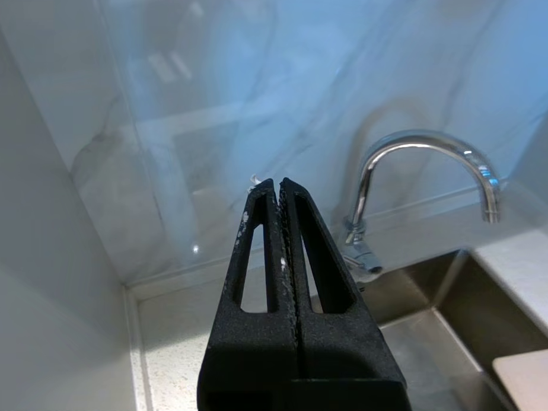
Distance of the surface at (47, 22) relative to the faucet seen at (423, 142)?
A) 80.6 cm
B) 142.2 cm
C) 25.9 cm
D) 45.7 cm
D
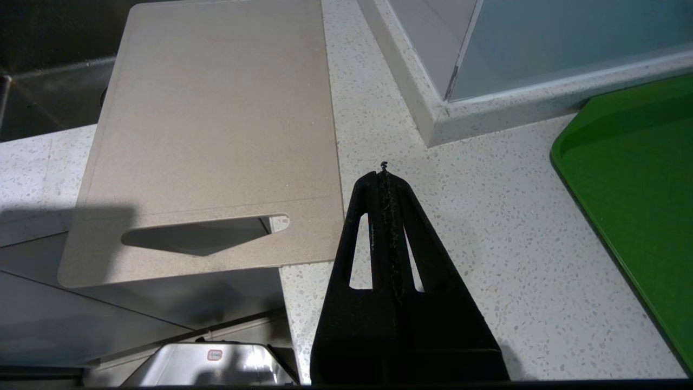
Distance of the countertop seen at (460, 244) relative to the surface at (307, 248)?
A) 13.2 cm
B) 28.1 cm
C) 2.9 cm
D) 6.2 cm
A
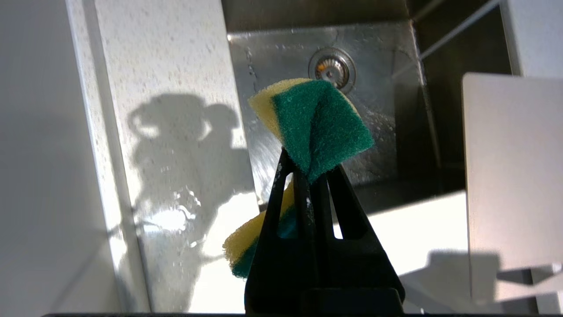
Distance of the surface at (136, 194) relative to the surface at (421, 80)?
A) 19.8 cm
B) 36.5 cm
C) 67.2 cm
C
